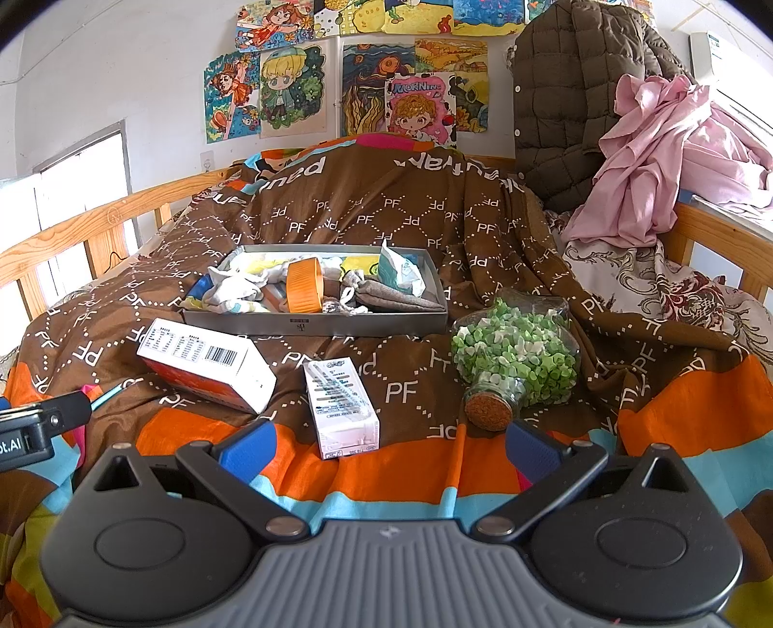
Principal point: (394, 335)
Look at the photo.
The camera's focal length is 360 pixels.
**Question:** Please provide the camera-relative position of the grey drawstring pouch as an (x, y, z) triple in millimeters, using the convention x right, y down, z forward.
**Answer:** -6, -50, 443

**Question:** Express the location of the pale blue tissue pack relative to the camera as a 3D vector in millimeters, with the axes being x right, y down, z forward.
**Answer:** 13, -77, 463

